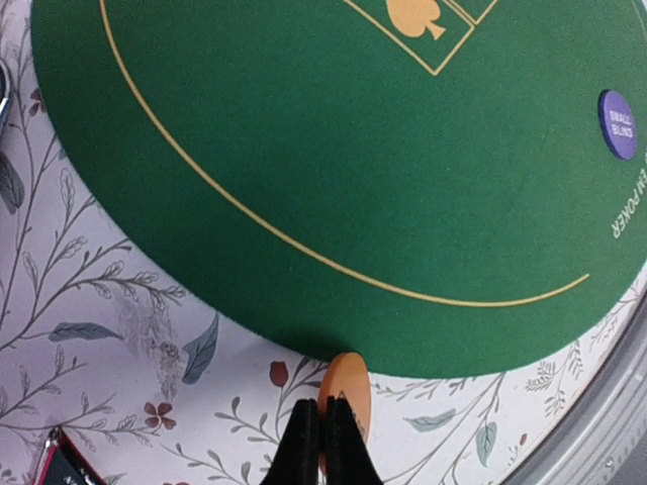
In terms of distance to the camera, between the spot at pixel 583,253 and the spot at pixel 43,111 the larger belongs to the spot at pixel 583,253.
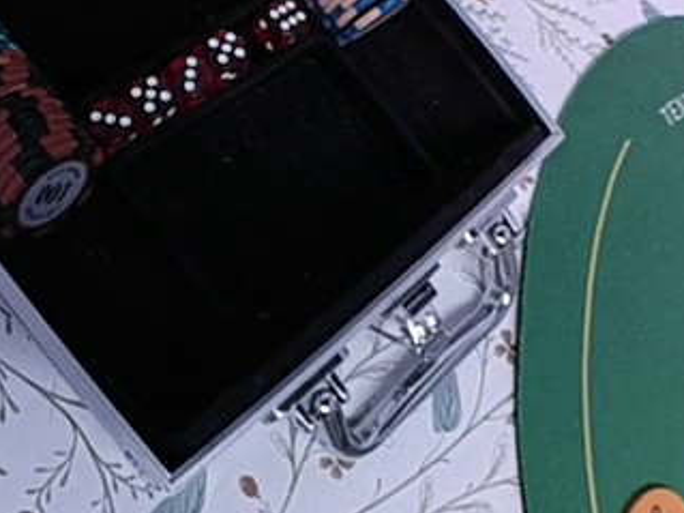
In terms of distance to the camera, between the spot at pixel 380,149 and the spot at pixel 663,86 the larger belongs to the spot at pixel 663,86.
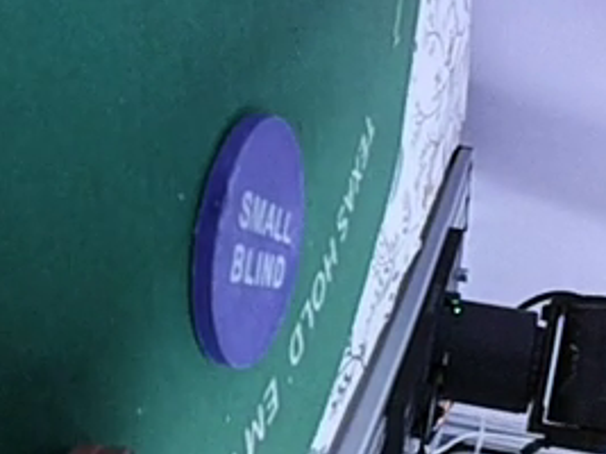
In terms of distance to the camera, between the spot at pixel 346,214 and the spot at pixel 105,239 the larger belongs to the spot at pixel 346,214.
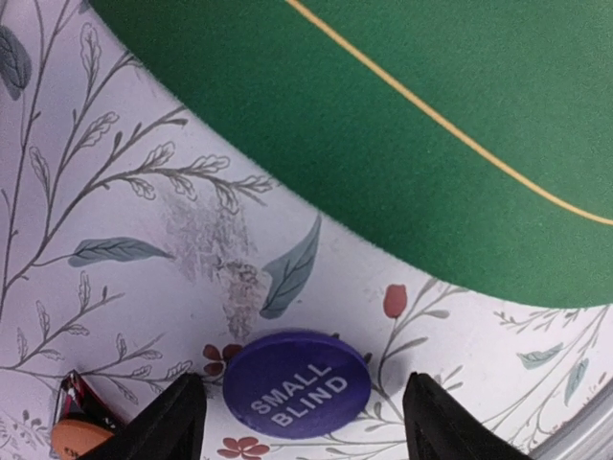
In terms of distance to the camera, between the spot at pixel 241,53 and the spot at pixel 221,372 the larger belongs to the spot at pixel 221,372.
